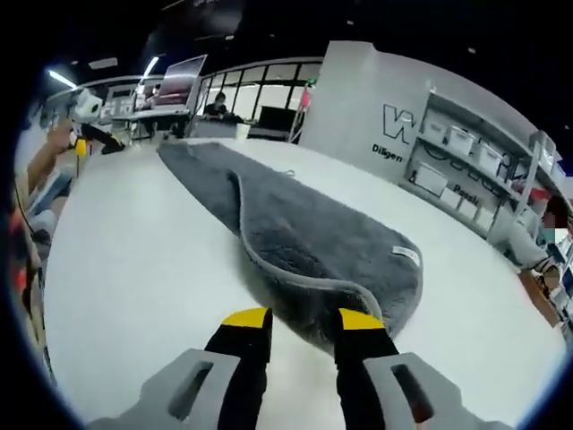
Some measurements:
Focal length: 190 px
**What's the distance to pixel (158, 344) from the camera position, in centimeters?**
8.1 centimeters

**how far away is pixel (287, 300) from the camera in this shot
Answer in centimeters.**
14.6 centimeters

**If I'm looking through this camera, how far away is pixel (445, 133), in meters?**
1.407 meters

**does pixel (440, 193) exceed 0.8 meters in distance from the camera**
yes

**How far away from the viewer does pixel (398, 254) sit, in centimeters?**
24.4 centimeters

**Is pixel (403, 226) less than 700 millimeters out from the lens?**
yes

